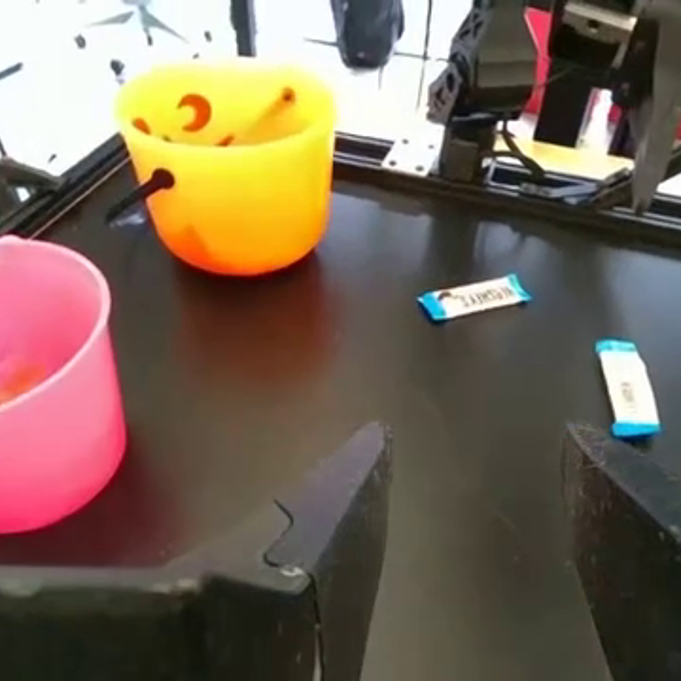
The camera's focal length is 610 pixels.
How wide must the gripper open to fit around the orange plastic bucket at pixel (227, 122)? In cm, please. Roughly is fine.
15 cm.
